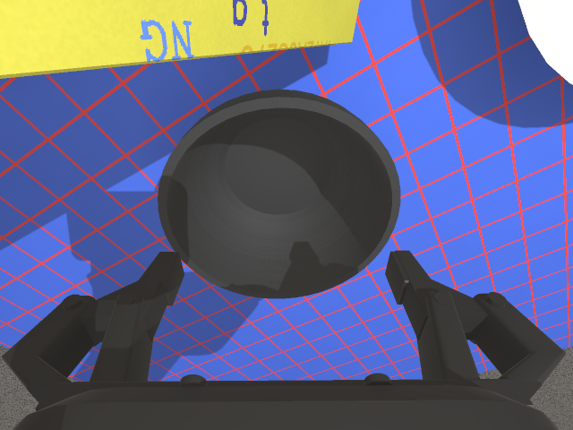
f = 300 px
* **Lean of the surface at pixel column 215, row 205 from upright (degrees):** 34
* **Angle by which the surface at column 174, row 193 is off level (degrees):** 86
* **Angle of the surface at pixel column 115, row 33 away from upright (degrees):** 33
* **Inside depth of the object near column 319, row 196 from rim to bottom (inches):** 1.9
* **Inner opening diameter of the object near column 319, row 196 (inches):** 3.9
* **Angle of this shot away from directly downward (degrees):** 35
